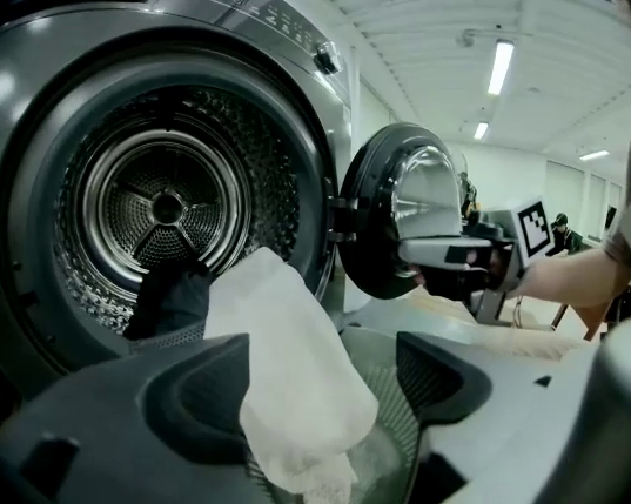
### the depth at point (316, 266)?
0.363 m

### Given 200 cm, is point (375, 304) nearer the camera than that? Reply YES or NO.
YES

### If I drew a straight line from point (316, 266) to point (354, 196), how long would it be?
0.157 m

